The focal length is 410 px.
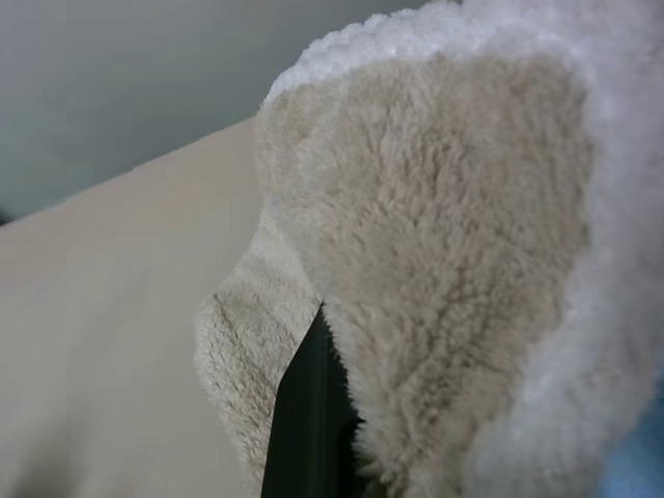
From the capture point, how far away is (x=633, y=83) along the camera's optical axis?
3.00 inches

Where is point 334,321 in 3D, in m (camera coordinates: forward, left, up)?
(0.063, -0.001, -0.011)

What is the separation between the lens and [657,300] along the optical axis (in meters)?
0.064

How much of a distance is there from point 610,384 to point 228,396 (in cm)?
7.2

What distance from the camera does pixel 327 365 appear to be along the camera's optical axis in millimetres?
60

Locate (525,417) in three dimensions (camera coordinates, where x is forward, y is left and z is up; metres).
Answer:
(0.062, -0.031, -0.026)

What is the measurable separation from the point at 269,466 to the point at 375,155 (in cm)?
5.0

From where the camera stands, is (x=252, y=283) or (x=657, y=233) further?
(x=252, y=283)

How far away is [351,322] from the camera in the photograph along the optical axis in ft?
0.202

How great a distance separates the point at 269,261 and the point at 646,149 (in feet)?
0.300

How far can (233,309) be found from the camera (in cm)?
11.4

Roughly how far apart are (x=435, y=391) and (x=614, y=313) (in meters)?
0.033

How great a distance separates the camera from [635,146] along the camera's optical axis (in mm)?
74

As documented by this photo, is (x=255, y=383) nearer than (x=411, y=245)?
No

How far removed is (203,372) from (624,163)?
0.330 ft

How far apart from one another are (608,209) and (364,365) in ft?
0.169

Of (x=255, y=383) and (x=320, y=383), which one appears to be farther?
(x=255, y=383)

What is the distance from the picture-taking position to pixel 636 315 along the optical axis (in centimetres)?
6.4

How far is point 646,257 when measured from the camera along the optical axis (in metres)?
0.068

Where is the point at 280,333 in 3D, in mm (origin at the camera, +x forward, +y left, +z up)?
(102, 11, -21)

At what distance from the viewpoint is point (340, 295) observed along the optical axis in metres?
0.062
